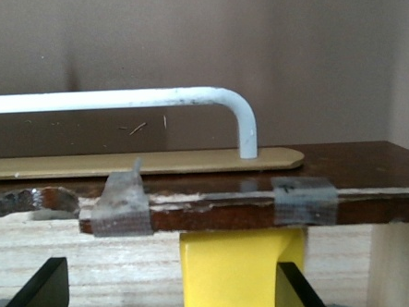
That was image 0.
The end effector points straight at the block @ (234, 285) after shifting 2.5 cm right and 0.0 cm down.
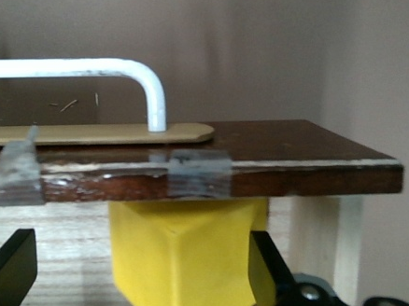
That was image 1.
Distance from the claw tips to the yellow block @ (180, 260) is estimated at 2.6 cm.
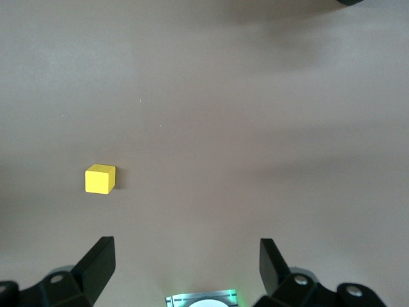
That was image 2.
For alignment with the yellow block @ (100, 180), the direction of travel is left.
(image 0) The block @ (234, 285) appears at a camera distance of 15.0 cm.
